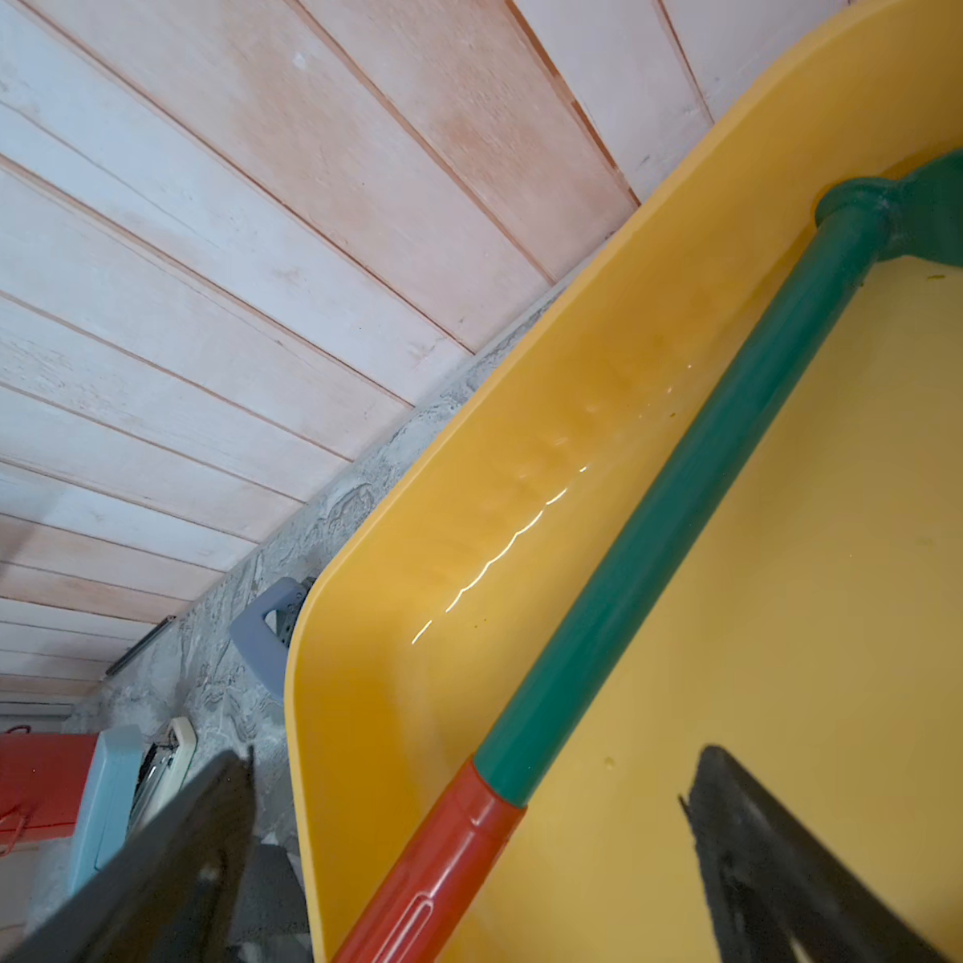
The hoe at pixel 650,535 closer than 8 in to the fingertips?

yes

